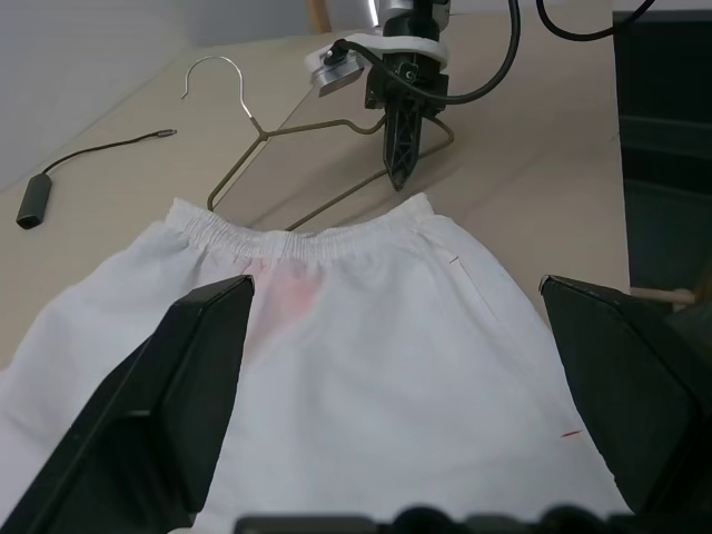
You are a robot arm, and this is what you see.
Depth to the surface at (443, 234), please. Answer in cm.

34.8

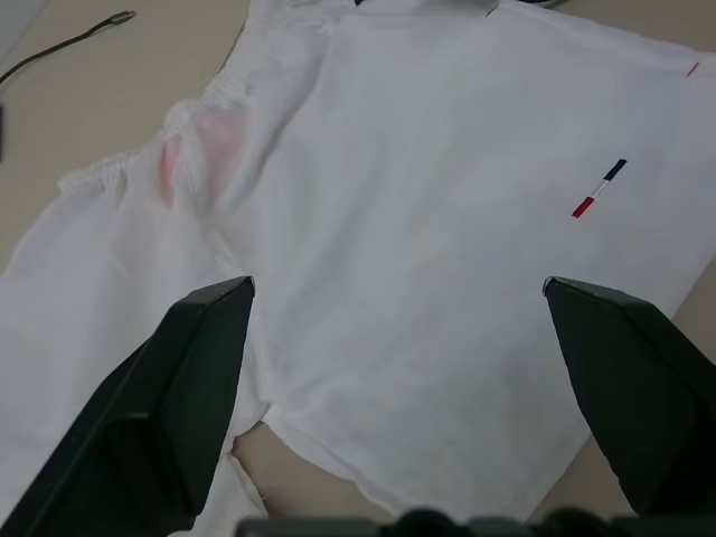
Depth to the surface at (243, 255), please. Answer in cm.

26.0

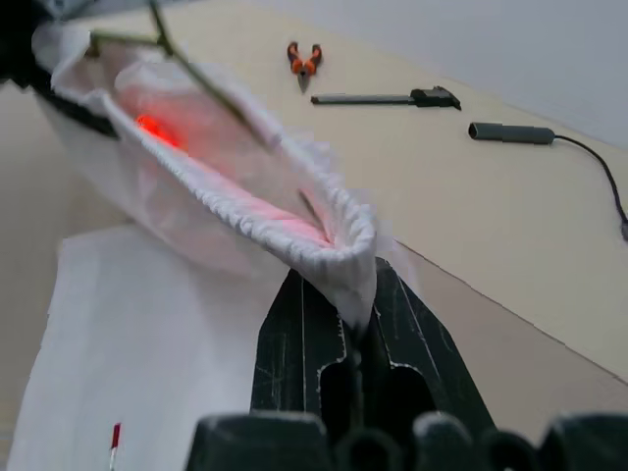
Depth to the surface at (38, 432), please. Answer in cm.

22.0

